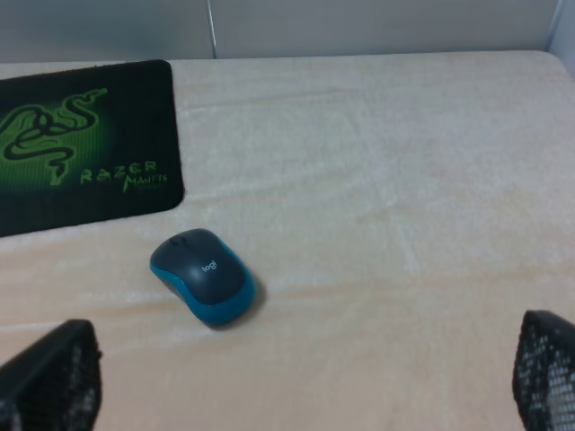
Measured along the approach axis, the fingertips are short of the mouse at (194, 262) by 261 mm.
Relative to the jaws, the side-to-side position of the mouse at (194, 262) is 71 mm left.
